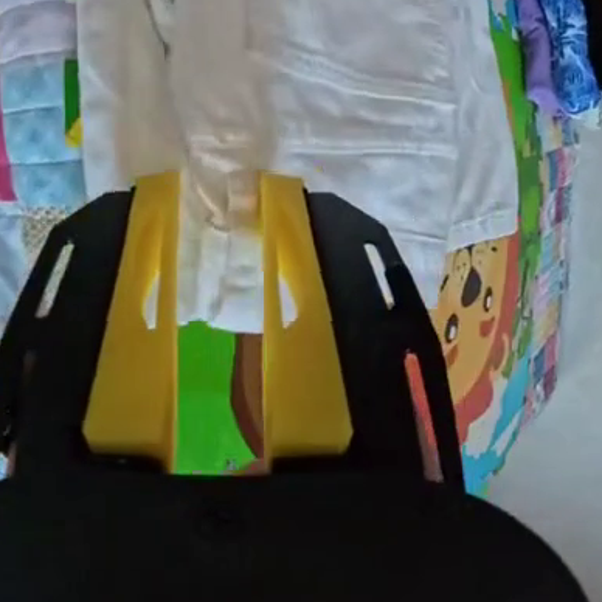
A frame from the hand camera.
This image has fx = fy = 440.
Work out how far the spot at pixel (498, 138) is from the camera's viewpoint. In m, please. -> 0.48 metres
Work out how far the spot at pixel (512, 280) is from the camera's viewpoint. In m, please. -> 0.68 metres
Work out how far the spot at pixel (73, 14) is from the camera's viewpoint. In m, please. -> 0.18 metres
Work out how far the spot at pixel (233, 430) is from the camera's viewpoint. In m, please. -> 0.31 metres
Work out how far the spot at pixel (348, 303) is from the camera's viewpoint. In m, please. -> 0.09 metres
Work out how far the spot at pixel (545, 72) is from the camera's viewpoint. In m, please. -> 0.60 metres
